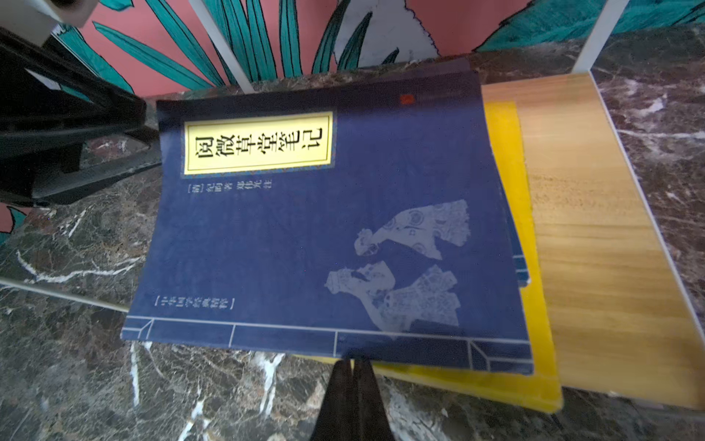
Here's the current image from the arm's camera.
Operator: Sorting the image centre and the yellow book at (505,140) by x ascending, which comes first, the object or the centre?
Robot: the centre
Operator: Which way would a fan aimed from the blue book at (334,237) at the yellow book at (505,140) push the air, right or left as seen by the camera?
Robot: right
